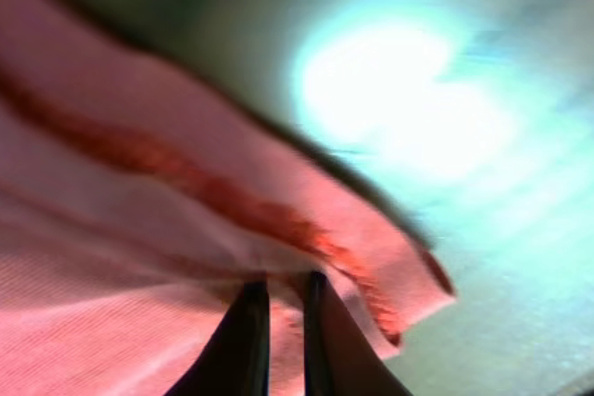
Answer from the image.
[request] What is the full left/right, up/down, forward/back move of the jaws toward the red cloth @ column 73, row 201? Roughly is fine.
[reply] 36 millimetres left, 30 millimetres up and 6 millimetres back
